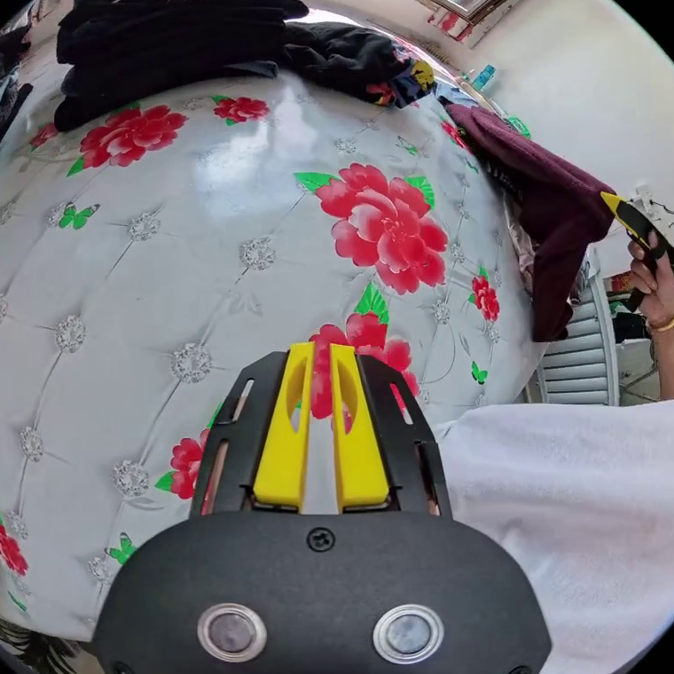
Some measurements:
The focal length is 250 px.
[request] How far into the scene is the spot at pixel (411, 199), counting from the camera in inches?
[reply] 11.7 inches.
[request] Say how far the spot at pixel (371, 139) is from the spot at pixel (130, 292). (in inches)
[reply] 14.2 inches.
[request] Determine whether the spot at pixel (321, 146) is located at a distance greater than 20 inches from the camera. True or false?
[reply] False.
[request] Depth check: which is nearer the camera, the spot at pixel (353, 454) or the spot at pixel (387, 270)?
[reply] The spot at pixel (353, 454).
[request] Does the spot at pixel (130, 292) fall at a range of less than 13 inches from the camera? True or false?
[reply] True.
[request] At what distance from the camera does the spot at pixel (371, 139) appear in inches?
[reply] 11.8 inches.
